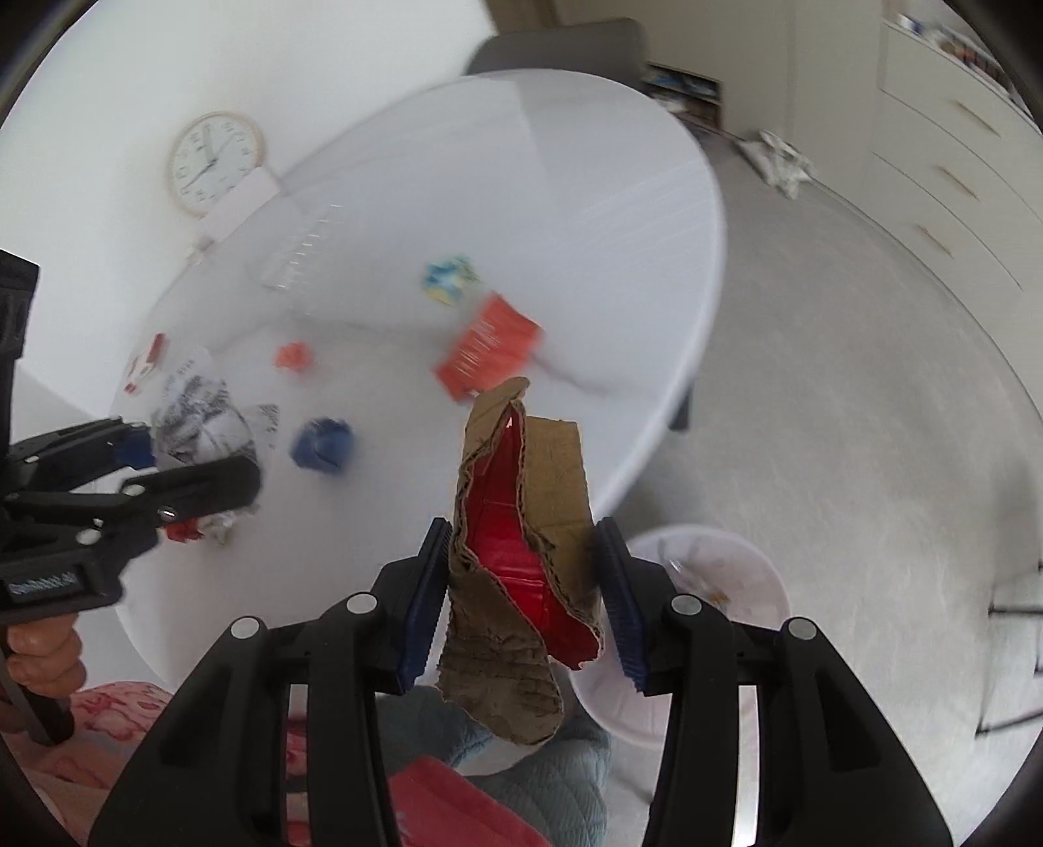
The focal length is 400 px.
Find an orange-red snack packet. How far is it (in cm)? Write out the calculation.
Pixel: (497, 342)
Endpoints: (455, 399), (519, 313)
Size in pixels = sqrt((519 - 455)^2 + (399 - 313)^2) = 107 px
Physical size: about 6.8 cm
Distance from the camera = focal length * physical size / size in pixels = 400 * 6.8 / 107 = 25.4 cm
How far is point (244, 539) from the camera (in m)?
0.275
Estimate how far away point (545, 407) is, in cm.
24.6
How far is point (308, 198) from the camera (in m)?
0.532
